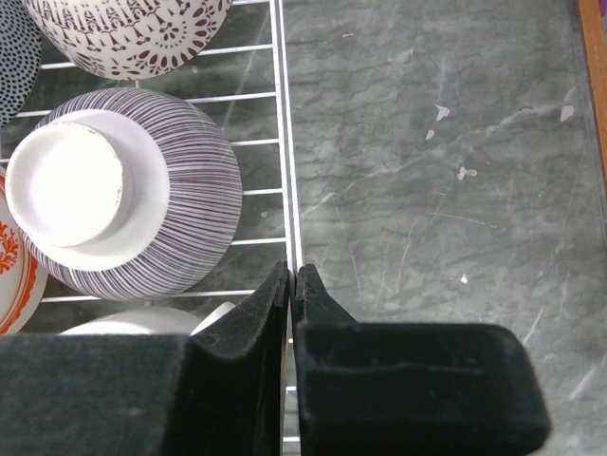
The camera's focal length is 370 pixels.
**Question:** Say the depth of pixel (104, 287). A rough figure will do.
**Answer:** 17cm

**Question:** How far is the striped bowl located at (114, 190) from where the picture was taken? A rough figure will do.
**Answer:** 14cm

**Question:** Guess how far pixel (510, 47) is from the lens. A rough figure will do.
**Answer:** 24cm

**Question:** Tell me the distance between the camera and pixel (171, 328). A rough figure will do.
**Answer:** 17cm

